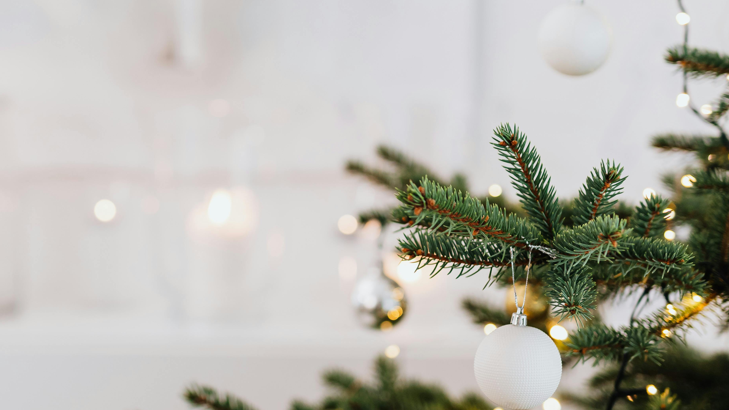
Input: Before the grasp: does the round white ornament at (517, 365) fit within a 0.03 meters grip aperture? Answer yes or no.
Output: No
